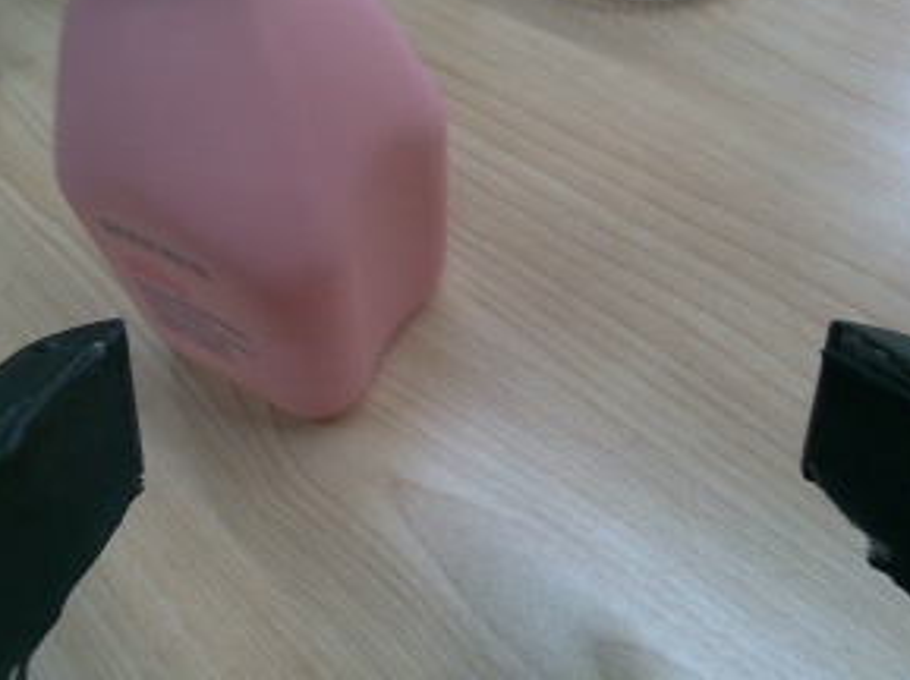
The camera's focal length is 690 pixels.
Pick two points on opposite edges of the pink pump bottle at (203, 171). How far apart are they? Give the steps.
True size: about 7.9 cm
Edges: (58, 171), (445, 171)
Size in pixels = 445 - 58 = 387 px
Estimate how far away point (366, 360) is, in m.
0.165
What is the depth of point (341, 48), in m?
0.116
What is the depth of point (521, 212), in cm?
21.6
